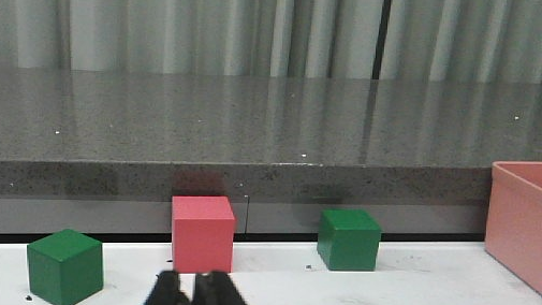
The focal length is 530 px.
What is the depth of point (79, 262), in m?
0.465
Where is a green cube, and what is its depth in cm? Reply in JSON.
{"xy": [349, 238], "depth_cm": 53.6}
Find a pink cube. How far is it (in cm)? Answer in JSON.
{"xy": [201, 232], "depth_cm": 51.4}
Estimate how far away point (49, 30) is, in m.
1.127
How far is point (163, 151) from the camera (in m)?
0.598
